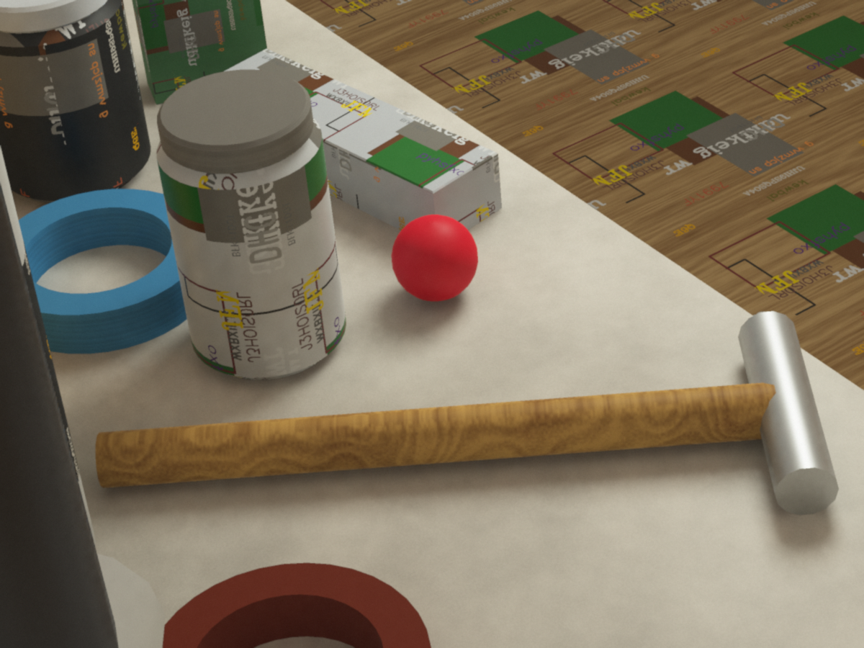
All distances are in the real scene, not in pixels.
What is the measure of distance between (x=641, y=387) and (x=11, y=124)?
1.222 ft

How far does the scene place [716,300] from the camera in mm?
994

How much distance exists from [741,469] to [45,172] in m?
0.422

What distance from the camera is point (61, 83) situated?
1.061m

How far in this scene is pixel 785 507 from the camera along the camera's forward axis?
0.865 m

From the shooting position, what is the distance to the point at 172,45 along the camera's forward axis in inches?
46.04

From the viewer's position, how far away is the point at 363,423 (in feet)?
2.952

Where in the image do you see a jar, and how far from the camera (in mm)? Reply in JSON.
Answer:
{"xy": [251, 223], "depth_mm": 911}

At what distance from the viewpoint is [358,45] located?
2.590 metres

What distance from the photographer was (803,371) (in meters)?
0.910

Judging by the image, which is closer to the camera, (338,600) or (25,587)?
(25,587)

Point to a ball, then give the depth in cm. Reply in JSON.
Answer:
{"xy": [434, 258], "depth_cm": 98.3}

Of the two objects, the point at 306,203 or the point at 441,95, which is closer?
the point at 306,203

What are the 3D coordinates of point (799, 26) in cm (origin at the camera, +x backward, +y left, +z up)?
(-253.9, -45.8, 37.1)

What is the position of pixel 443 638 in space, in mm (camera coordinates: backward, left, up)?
(-826, -5, -127)

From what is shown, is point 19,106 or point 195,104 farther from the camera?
point 19,106

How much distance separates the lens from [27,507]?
0.542m

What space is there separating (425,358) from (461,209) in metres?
0.107

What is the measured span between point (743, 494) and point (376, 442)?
0.529 feet
